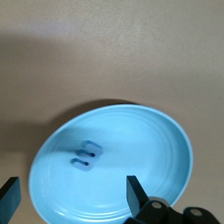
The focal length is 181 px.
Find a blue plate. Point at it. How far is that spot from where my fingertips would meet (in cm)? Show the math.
Where the fingertips would meet: pixel (73, 178), depth ≈ 16.4 cm
Blue plate: pixel (140, 154), depth ≈ 23.1 cm
Ahead = object depth - fingertip depth = 23.1 - 16.4 = 6.7 cm
Right of the fingertips ≈ 8.1 cm
Down from the fingertips ≈ -0.6 cm
Distance = sqrt(ahead^2 + right^2 + down^2) = sqrt(6.7^2 + 8.1^2 + (-0.6)^2) = 10.5 cm
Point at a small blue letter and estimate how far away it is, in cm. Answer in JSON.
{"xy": [87, 155], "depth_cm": 21.2}
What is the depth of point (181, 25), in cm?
18.5
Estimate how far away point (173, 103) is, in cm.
21.6
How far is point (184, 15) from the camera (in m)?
0.181
